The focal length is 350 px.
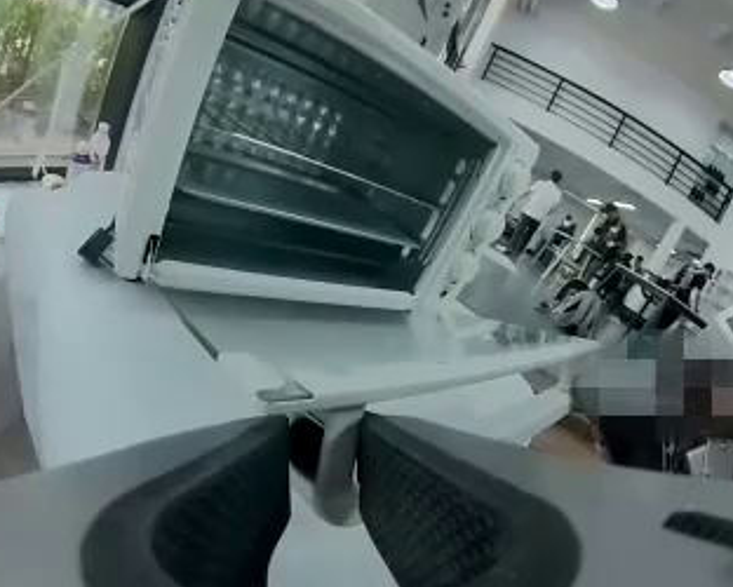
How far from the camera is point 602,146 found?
592.8 cm

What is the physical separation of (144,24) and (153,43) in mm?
71

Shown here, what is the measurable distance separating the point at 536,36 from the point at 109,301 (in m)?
7.400

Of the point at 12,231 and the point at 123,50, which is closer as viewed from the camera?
the point at 12,231

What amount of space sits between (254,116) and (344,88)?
0.274ft

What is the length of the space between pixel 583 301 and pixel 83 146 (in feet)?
11.252

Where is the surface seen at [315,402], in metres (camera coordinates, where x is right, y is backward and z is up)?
(-0.015, -0.107, -0.033)

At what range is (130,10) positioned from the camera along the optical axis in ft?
1.851

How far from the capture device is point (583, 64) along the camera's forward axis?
5087 mm

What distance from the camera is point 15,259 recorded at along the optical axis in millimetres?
250

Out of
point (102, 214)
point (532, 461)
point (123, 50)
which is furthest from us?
point (123, 50)

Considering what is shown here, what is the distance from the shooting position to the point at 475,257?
464 millimetres

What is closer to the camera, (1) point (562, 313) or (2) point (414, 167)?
(2) point (414, 167)

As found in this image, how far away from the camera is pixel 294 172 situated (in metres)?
0.304

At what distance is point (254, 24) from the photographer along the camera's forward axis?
0.200 metres

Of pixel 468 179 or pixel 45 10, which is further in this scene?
pixel 45 10

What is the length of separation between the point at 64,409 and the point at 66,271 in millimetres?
133

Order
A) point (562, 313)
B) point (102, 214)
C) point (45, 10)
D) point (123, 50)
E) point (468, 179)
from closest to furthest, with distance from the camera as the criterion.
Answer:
point (102, 214) < point (468, 179) < point (45, 10) < point (123, 50) < point (562, 313)

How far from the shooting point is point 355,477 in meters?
0.113

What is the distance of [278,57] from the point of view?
0.230 metres

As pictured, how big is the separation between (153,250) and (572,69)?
7380 mm

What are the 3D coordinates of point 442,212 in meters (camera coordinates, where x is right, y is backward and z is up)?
(0.097, -0.438, 0.100)

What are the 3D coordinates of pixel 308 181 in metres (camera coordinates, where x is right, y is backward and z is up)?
(-0.053, -0.319, 0.105)
